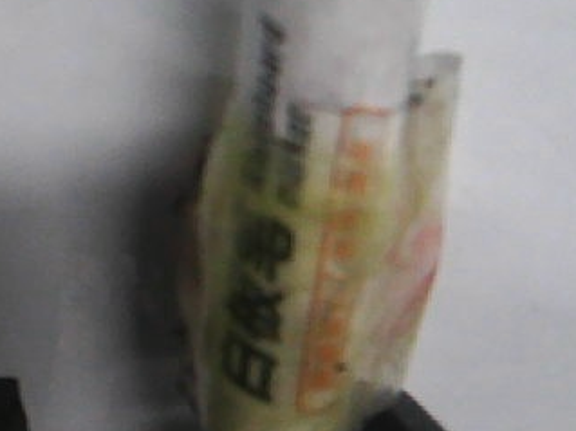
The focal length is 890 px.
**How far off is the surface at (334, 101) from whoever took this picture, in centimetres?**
The surface at (334, 101) sits about 7.7 cm away.

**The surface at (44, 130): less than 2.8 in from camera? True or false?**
false

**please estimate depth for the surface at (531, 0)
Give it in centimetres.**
Estimated at 9.8 cm.

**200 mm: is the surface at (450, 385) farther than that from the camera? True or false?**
false

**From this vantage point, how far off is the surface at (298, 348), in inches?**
Estimated at 3.5 in.

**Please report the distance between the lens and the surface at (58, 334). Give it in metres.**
Roughly 0.110 m from the viewpoint.

